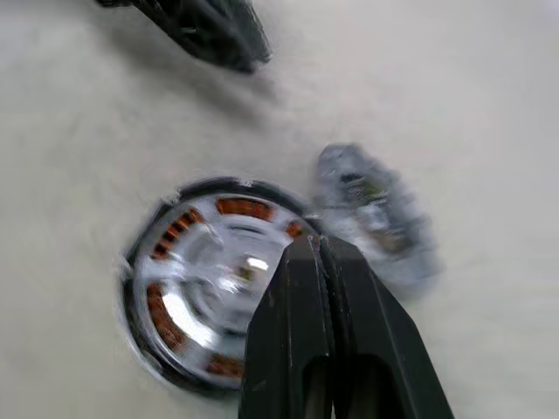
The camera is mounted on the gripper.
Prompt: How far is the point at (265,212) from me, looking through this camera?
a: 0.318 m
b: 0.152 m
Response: b

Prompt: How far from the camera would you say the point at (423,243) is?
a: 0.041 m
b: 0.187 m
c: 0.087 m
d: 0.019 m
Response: b

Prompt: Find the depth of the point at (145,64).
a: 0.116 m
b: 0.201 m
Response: b

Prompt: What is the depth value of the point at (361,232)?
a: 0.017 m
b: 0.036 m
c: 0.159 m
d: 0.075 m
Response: c

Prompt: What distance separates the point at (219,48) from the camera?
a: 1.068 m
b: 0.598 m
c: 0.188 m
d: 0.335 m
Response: c

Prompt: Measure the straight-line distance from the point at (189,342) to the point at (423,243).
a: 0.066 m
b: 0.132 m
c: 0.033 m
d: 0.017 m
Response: b

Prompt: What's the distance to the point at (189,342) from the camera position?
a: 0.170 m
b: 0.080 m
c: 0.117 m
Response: c

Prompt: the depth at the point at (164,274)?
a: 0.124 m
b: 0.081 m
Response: a

